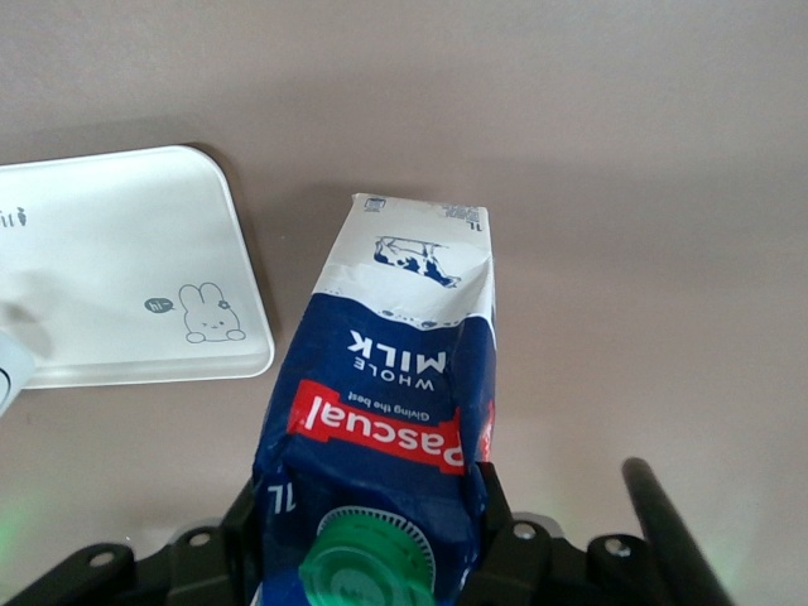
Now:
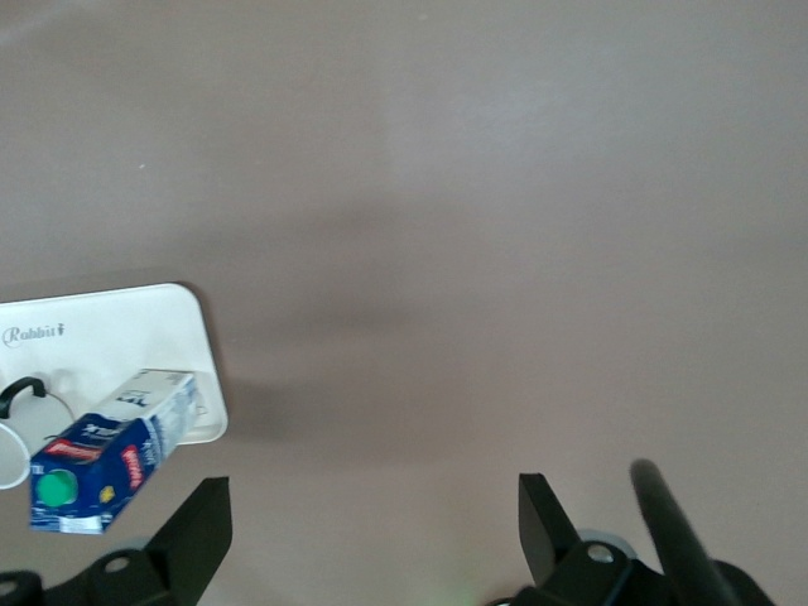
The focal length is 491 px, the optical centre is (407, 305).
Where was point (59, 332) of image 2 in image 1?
[21, 221]
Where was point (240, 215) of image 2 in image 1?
[289, 22]
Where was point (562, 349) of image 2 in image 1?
[789, 259]
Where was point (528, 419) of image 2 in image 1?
[706, 357]
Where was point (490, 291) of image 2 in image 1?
[698, 164]
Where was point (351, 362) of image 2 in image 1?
hidden
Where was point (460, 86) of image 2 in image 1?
out of view
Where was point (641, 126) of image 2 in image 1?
out of view
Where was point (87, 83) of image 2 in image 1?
out of view
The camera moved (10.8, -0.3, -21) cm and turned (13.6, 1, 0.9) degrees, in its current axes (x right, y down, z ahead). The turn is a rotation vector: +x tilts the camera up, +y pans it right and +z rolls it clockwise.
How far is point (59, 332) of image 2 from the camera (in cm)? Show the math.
In image 1: (21, 221)
Lens distortion: small
Corrected for the turn = (21, 221) rotated by (-13.6, -1, -0.9) degrees = (11, 344)
Parallax in x = 11 − 59 = -48 px
Pixels from centre = 11 − 407 = -396 px
Depth = (focal length × move right − pixels from centre × move ahead) / parallax = (491 × 10.8 − (-396) × (-21)) / (-48) = (5302.8 − 8316) / (-48) = -3013.2 / (-48) = 62.8 cm
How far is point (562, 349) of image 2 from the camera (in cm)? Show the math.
In image 1: (789, 259)
Lens distortion: small
Corrected for the turn = (789, 259) rotated by (-13.6, -1, -0.9) degrees = (777, 370)
Parallax in x = 777 − 562 = 215 px
Pixels from centre = 777 − 407 = 370 px
Depth = (focal length × move right − pixels from centre × move ahead) / parallax = (491 × 10.8 − 370 × (-21)) / 215 = (5302.8 − (-7770)) / 215 = 13072.8 / 215 = 60.8 cm
